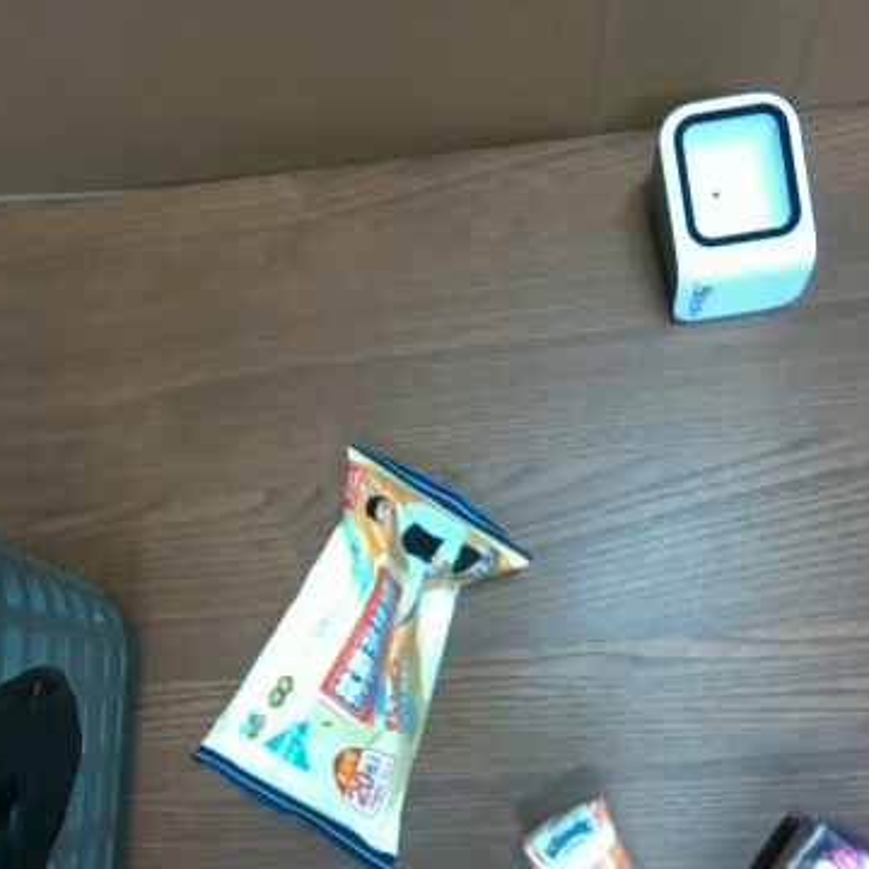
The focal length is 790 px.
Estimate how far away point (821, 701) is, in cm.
47.5
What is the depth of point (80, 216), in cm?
62.7
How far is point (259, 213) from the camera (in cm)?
61.2
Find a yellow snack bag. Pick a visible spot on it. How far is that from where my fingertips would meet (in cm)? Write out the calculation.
Where the fingertips would meet: at (466, 714), depth ≈ 9.5 cm
Yellow snack bag: at (312, 739), depth ≈ 46.2 cm
Ahead = object depth − fingertip depth = 46.2 − 9.5 = 36.7 cm
Right of the fingertips ≈ -9.5 cm
Down from the fingertips ≈ 14.6 cm
Distance = √(ahead² + right² + down²) = √(36.7² + (-9.5)² + 14.6²) = 40.6 cm
